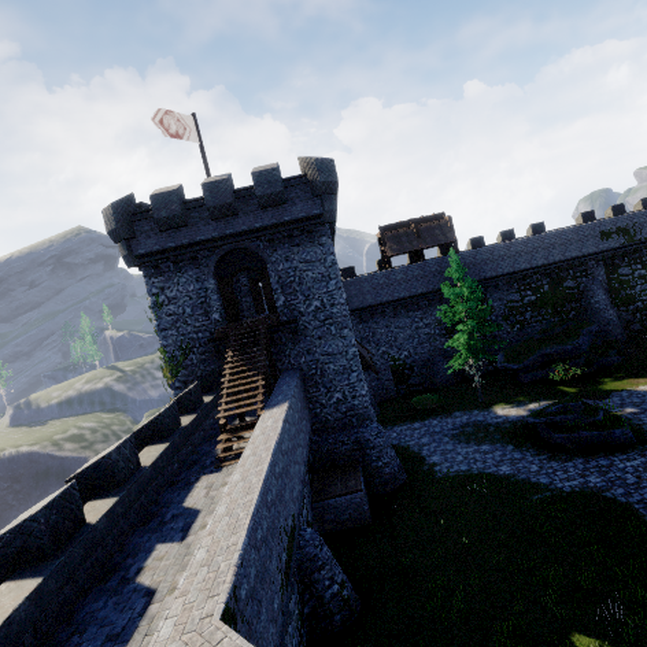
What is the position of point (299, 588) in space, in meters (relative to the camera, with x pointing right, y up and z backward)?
(-0.68, -8.07, -14.54)

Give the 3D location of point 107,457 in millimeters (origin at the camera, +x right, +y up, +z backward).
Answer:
(-5864, -3569, -12882)

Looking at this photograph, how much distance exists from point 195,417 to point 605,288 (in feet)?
115

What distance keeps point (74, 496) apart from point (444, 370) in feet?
98.5

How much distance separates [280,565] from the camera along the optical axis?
1083 centimetres

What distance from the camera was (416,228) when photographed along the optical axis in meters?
36.5

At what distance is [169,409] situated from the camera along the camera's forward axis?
1698cm

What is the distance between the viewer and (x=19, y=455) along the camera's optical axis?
3334 inches

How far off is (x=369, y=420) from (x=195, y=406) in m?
9.03

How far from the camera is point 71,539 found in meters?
10.6

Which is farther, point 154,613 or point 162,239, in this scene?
point 162,239

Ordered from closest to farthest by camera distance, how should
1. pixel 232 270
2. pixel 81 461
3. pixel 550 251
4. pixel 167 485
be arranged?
1. pixel 167 485
2. pixel 232 270
3. pixel 550 251
4. pixel 81 461

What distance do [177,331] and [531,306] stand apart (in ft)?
94.4

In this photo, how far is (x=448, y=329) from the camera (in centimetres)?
3711

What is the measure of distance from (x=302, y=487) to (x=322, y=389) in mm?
7997

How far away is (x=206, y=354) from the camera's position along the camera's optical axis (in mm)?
23364

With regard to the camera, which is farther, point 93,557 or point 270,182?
point 270,182

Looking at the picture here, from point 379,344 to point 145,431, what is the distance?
23.7m

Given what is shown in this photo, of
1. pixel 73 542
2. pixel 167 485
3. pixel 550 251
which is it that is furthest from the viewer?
pixel 550 251

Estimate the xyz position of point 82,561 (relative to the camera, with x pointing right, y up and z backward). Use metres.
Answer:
(-5.17, -5.07, -10.48)

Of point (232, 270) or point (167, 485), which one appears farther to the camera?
point (232, 270)

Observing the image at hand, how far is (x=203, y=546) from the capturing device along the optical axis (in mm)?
8919

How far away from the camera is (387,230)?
37826 millimetres
